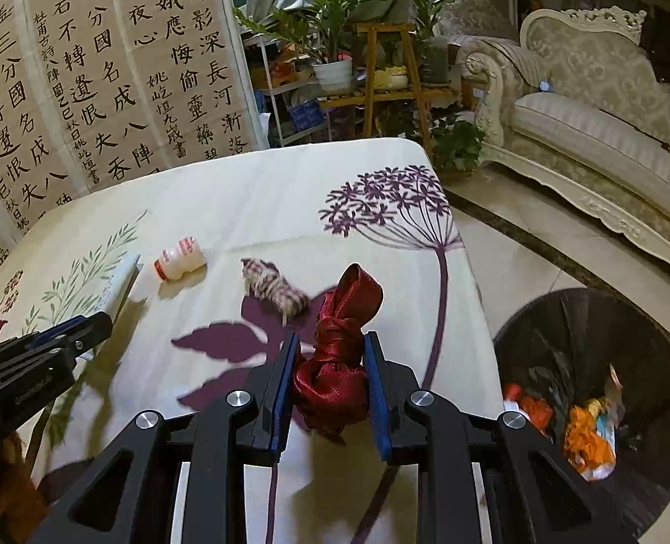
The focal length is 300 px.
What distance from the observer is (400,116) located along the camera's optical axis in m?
1.123

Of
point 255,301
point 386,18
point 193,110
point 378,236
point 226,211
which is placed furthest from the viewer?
point 386,18

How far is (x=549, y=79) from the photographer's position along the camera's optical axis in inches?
46.56

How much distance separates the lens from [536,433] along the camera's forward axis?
5.9 cm

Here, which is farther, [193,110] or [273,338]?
[193,110]

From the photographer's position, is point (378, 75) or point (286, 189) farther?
point (378, 75)

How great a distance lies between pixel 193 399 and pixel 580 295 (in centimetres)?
35.1

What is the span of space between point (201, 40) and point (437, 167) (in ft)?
3.574

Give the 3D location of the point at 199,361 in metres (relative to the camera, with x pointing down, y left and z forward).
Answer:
(0.054, 0.082, 0.165)

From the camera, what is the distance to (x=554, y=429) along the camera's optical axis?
20.4 centimetres

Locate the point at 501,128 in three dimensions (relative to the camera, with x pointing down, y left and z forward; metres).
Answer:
(-0.688, -0.805, 1.183)

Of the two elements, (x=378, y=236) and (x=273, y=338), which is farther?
(x=378, y=236)

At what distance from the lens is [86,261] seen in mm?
263

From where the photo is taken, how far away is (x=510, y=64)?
96.1 cm

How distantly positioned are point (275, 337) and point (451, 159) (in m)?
1.261

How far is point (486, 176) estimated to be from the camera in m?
1.400

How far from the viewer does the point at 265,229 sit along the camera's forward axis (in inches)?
9.78

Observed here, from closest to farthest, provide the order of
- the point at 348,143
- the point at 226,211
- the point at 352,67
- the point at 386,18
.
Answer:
the point at 226,211
the point at 348,143
the point at 352,67
the point at 386,18

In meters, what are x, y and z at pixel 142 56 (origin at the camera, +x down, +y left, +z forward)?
(-0.634, 0.569, 0.590)

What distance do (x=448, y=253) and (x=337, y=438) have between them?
0.138 metres

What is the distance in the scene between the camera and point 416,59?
918 mm

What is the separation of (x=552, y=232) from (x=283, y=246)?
1.307 meters

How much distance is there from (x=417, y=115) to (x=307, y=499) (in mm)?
1294
